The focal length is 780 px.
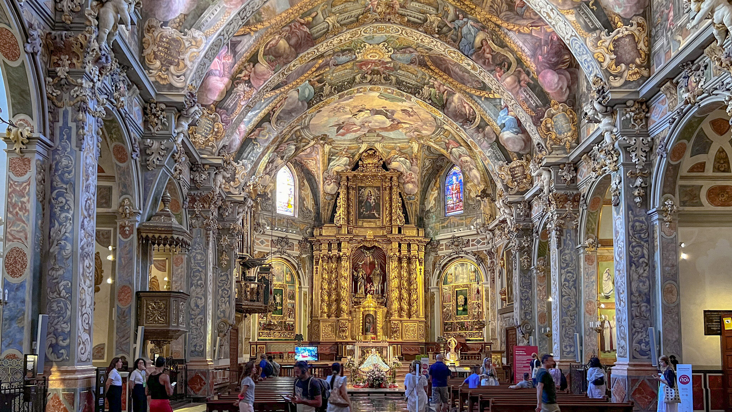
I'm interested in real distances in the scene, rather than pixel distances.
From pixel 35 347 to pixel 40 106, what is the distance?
3286 millimetres

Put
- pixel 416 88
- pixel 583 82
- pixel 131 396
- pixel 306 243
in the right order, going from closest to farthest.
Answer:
pixel 131 396
pixel 583 82
pixel 416 88
pixel 306 243

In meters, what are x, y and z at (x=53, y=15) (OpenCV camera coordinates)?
(-4.43, -2.69, 11.04)

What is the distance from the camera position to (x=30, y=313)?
1045 cm

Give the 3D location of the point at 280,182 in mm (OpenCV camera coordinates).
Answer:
(-4061, -1106, 36812)

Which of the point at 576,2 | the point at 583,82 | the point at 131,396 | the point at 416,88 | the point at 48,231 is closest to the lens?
the point at 48,231

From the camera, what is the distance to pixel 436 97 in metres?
27.9

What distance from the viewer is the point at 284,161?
3111cm

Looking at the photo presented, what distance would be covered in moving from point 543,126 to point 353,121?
1279 centimetres

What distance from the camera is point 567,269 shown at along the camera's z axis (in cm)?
2130

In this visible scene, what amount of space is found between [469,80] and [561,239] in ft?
21.6

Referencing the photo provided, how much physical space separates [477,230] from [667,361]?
2281 cm

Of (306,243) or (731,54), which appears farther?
(306,243)

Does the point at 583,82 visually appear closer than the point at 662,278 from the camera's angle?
No

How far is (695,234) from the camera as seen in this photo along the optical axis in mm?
16078

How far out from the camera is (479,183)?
3081 centimetres

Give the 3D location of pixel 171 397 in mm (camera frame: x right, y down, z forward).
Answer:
(-4752, 4691, 19062)

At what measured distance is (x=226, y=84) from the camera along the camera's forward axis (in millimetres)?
21797

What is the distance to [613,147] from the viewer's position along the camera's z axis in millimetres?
16438

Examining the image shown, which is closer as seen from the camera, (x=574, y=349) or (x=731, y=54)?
(x=731, y=54)

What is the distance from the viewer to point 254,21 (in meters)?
20.6

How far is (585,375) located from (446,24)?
10612mm

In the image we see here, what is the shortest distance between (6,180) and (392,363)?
1922 centimetres
